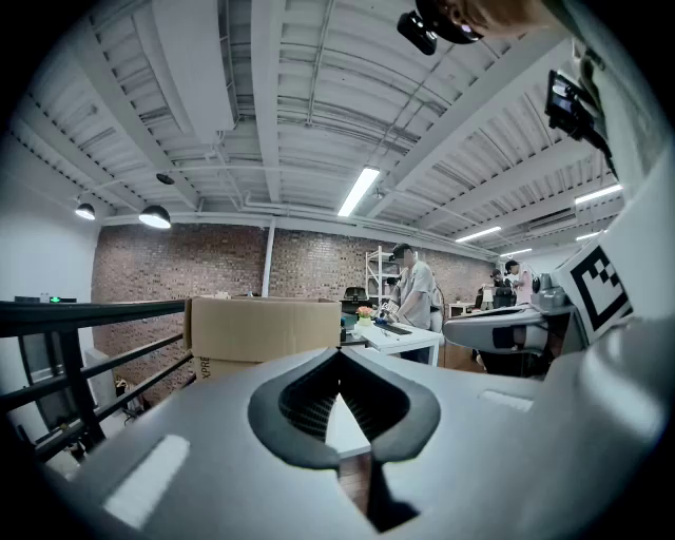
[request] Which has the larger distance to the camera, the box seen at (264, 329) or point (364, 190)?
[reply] Point (364, 190)
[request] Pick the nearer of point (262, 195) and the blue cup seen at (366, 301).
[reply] There isn't a blue cup in this view.
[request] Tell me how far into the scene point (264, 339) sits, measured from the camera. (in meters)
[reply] Approx. 0.35 m
